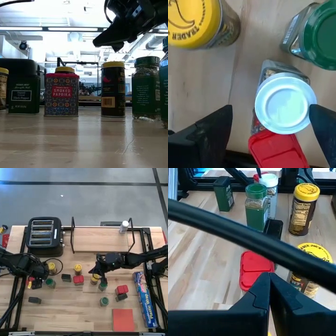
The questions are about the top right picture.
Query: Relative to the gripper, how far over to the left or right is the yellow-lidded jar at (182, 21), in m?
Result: 0.052 m to the left.
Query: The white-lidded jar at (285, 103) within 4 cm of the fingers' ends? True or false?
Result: True.
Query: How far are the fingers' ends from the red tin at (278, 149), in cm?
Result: About 4.3 cm.
